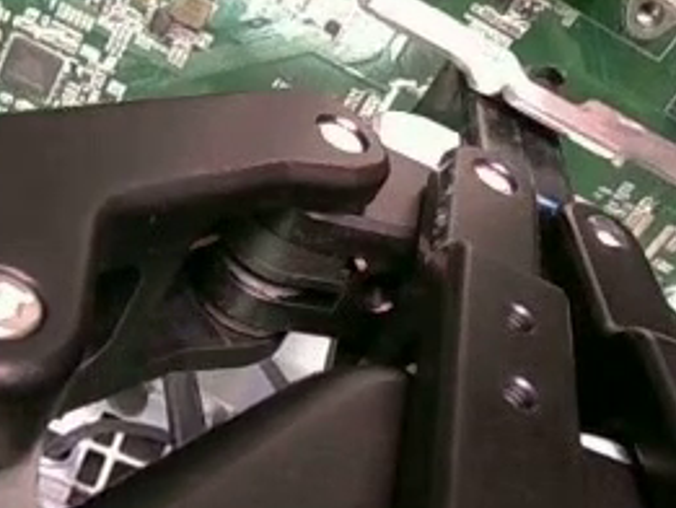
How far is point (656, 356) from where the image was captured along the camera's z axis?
0.326 feet

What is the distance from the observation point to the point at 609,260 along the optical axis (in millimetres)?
124

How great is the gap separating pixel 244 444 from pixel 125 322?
1.09 inches

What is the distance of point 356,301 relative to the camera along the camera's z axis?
0.12 meters

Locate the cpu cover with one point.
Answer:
(625, 128)

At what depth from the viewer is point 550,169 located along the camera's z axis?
14.3 centimetres

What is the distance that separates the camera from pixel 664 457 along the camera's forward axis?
0.297 ft

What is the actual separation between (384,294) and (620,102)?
105 millimetres

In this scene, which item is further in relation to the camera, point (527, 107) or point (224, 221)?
point (527, 107)

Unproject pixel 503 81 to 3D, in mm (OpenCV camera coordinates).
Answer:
(25, -26, 152)

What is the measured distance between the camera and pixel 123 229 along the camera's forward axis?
0.09 meters

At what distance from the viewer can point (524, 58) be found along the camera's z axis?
199 mm

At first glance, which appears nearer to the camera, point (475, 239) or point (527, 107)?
point (475, 239)

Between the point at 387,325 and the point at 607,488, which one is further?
the point at 387,325

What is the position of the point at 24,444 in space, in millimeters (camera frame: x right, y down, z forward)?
(-22, 13, 74)

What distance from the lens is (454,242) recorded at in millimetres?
105

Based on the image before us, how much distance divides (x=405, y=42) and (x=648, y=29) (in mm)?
47

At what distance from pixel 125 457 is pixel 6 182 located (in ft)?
0.61
